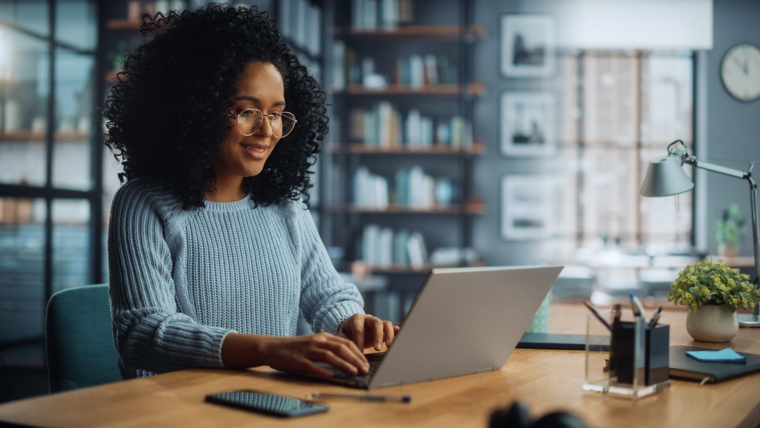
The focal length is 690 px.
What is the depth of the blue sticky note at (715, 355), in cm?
125.6
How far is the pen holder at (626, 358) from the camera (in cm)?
103.6
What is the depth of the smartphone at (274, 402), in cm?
89.9
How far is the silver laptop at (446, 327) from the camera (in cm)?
103.7
